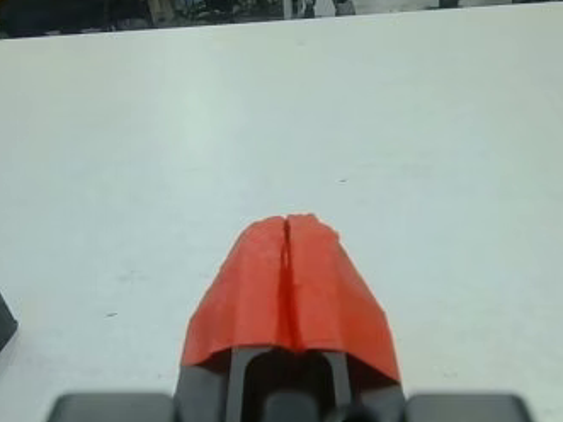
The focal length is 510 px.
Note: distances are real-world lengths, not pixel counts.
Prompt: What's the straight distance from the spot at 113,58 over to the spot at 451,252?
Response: 47.5 centimetres

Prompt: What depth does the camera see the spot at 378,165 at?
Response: 28.4 centimetres

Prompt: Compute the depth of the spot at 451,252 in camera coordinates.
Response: 20.8 centimetres

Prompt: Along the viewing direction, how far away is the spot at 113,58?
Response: 57.0 centimetres

